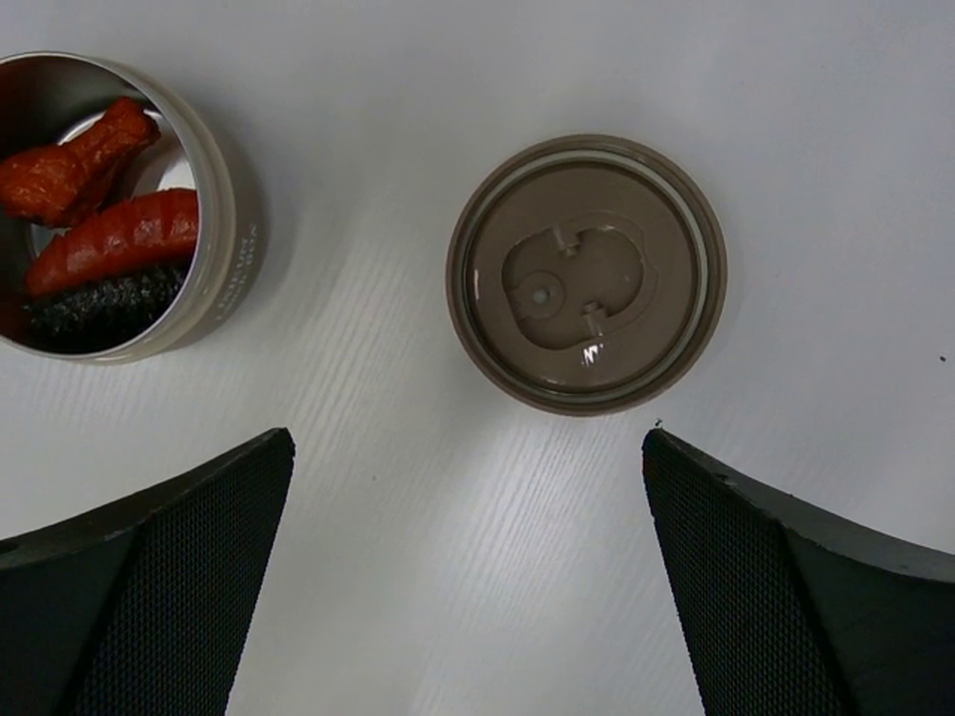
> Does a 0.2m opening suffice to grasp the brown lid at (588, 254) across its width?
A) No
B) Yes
B)
